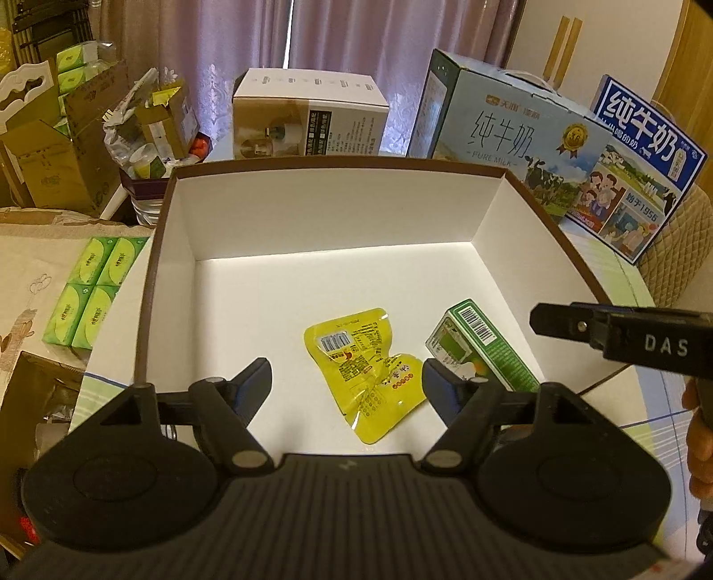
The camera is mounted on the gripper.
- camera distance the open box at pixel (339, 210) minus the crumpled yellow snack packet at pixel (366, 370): 0.055 m
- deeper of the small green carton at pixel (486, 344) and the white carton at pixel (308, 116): the white carton
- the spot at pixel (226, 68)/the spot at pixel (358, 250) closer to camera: the spot at pixel (358, 250)
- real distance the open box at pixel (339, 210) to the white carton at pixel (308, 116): 0.124 m
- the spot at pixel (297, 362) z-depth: 0.279 m
